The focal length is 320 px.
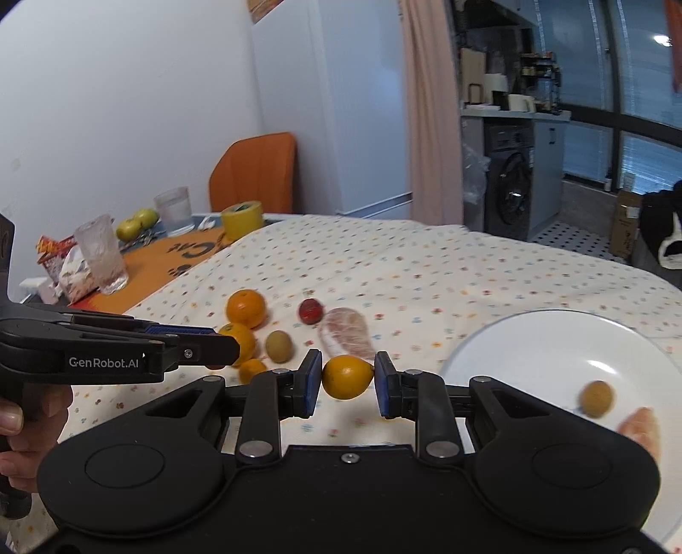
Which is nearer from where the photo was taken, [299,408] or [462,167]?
[299,408]

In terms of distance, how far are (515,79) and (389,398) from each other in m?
2.877

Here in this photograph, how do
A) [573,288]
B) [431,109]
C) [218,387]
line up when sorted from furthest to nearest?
1. [431,109]
2. [573,288]
3. [218,387]

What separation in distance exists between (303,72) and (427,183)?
0.627 meters

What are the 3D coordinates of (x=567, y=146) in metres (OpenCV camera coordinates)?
(1.792, -1.119, 2.000)

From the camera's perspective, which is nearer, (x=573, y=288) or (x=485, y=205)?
(x=573, y=288)

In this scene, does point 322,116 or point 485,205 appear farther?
point 485,205

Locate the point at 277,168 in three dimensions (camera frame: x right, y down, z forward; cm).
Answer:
(-26.0, -40.2, 106.1)

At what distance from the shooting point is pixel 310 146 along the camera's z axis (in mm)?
1042

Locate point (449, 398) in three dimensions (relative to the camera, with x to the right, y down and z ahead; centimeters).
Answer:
(3.0, 3.5, 8.7)

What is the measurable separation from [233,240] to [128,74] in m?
1.043

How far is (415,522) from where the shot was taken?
3.9cm

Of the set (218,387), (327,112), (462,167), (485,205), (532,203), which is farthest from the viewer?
(532,203)

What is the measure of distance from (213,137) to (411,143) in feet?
2.699

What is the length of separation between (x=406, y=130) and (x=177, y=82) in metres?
0.964

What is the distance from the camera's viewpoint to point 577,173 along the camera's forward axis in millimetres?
2023

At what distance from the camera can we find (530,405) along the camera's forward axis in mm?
70

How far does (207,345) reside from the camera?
16.5cm

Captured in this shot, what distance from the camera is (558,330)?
21.3 cm

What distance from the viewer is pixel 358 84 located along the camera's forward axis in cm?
90.0

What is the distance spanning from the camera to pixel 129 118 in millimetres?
909

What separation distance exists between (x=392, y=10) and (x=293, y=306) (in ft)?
3.821

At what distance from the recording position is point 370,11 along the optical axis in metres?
0.801
